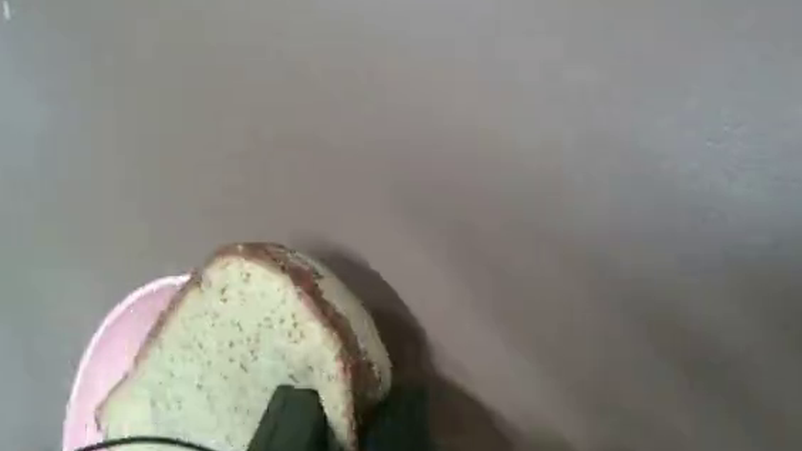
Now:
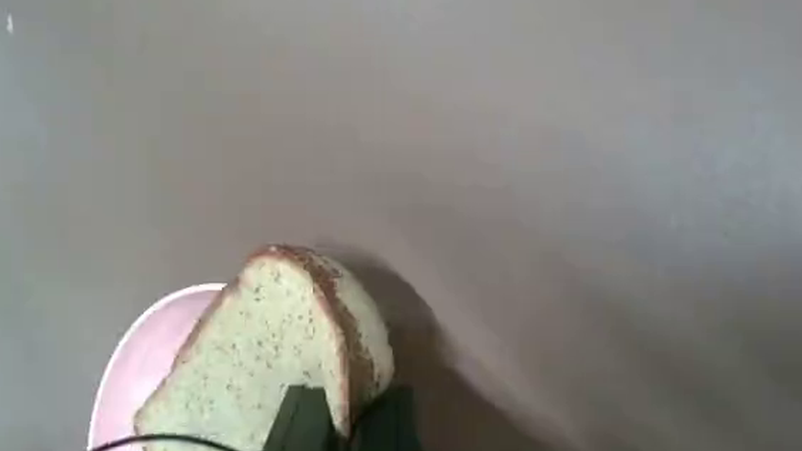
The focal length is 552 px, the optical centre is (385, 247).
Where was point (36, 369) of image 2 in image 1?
[27, 367]
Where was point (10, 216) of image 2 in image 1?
[4, 210]
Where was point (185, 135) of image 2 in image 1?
[171, 125]
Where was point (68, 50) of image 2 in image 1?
[60, 38]
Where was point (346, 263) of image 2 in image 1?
[329, 265]
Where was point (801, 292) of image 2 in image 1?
out of view
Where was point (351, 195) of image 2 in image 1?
[337, 186]
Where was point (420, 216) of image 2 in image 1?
[409, 209]
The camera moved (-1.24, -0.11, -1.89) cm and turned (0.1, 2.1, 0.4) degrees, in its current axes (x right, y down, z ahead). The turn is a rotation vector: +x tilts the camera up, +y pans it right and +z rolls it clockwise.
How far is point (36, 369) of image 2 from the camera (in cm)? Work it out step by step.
Match in image 1: (27, 367)
Lens distortion: small
Corrected for the turn = (27, 367) rotated by (-0.1, -2.1, -0.4) degrees = (-2, 374)
Parallax in x = -2 - 36 = -38 px
Pixels from centre = -2 - 385 = -387 px
Depth = (focal length × move right - pixels from centre × move ahead) / parallax = (552 × (-1.24) - (-387) × (-1.89)) / (-38) = (-684.48 - 731.43) / (-38) = -1415.91 / (-38) = 37.3 cm
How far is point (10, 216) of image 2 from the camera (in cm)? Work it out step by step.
Match in image 1: (4, 210)
Lens distortion: small
Corrected for the turn = (4, 210) rotated by (-0.1, -2.1, -0.4) degrees = (-27, 213)
Parallax in x = -27 - 10 = -37 px
Pixels from centre = -27 - 385 = -412 px
Depth = (focal length × move right - pixels from centre × move ahead) / parallax = (552 × (-1.24) - (-412) × (-1.89)) / (-37) = (-684.48 - 778.68) / (-37) = -1463.16 / (-37) = 39.5 cm
